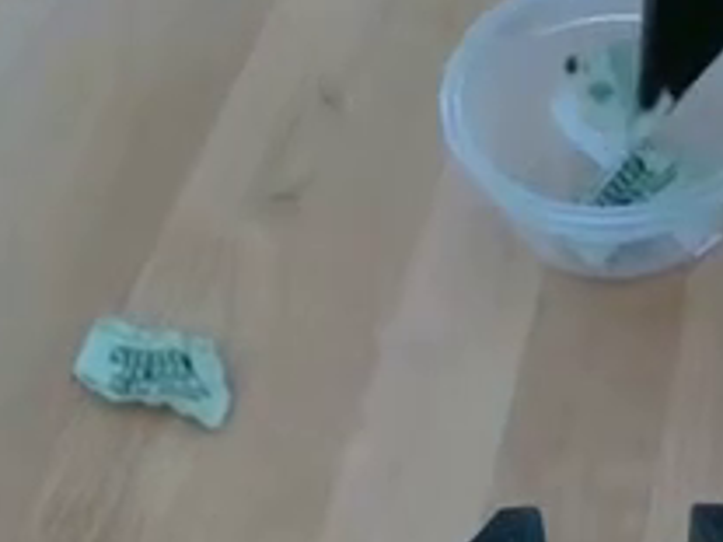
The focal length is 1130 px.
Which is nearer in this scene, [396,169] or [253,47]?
[396,169]

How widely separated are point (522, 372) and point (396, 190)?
0.089 meters

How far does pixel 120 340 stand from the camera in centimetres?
38.9

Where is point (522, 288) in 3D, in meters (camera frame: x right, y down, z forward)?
(0.054, 0.006, 0.372)

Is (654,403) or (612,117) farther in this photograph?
(612,117)

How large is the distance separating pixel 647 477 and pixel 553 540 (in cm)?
3.4

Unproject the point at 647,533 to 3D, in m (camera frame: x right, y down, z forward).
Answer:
(0.082, 0.075, 0.313)

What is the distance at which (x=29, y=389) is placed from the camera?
1.280 feet

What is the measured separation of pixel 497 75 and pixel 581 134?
0.140ft

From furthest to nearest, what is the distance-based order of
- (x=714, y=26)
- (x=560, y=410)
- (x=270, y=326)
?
1. (x=270, y=326)
2. (x=560, y=410)
3. (x=714, y=26)

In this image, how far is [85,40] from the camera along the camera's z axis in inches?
19.32

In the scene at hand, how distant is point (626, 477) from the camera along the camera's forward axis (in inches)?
12.78

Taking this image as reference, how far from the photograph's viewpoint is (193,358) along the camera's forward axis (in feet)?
1.248

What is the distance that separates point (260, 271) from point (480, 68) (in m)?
0.103

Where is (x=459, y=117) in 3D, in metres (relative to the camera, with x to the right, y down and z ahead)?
(0.031, -0.046, 0.347)

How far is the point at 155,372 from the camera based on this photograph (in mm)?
380

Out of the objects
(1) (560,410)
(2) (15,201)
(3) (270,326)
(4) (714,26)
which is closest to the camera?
(4) (714,26)

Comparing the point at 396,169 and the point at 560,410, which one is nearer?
the point at 560,410

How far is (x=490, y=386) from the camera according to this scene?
13.88 inches

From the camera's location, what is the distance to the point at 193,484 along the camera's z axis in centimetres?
35.5

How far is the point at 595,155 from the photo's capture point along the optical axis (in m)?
0.390

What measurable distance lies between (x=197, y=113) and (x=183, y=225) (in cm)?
5.4

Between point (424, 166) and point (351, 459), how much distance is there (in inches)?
4.63
